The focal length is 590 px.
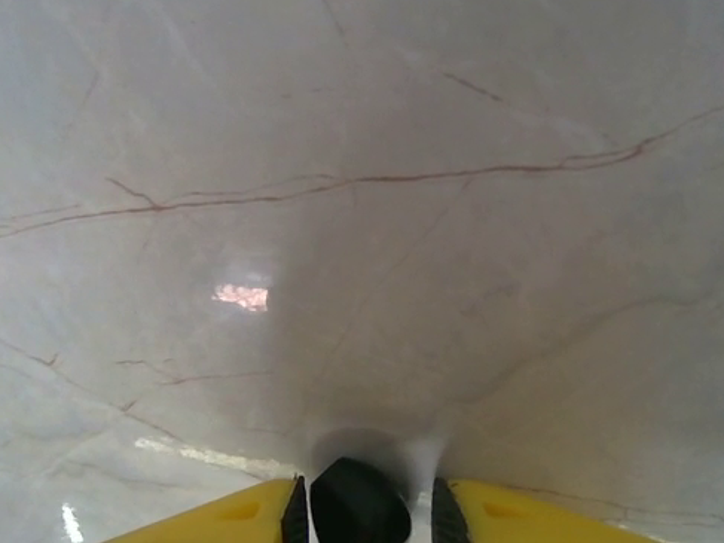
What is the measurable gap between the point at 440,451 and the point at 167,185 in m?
0.054

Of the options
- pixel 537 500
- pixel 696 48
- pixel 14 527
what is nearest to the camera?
pixel 696 48

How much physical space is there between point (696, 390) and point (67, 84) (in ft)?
0.290

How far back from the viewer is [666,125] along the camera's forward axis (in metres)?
0.061

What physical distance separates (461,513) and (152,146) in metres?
0.062

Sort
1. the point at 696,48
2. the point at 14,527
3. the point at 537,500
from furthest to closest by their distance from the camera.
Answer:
the point at 14,527 → the point at 537,500 → the point at 696,48

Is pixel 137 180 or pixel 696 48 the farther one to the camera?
pixel 137 180

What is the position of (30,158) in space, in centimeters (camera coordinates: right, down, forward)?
(-4.6, -1.6, 8.1)

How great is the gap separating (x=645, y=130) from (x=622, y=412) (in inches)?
1.45

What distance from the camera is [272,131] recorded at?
0.071m

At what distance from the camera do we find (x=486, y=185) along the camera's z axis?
0.068m

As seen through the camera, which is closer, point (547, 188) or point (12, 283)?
point (547, 188)

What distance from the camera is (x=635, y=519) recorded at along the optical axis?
0.272ft

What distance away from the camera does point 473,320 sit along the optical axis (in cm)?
7.5

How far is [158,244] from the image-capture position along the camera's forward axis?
0.082m

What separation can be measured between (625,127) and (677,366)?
31 mm

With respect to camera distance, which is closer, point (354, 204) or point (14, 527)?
point (354, 204)

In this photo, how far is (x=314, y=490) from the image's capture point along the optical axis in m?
0.091

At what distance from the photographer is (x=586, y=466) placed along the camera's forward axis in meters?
0.081

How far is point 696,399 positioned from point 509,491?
0.027 meters

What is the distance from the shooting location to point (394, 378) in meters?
0.082

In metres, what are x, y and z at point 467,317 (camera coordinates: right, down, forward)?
(0.014, 0.006, 0.076)

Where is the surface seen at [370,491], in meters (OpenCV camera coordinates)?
(0.001, 0.032, 0.085)
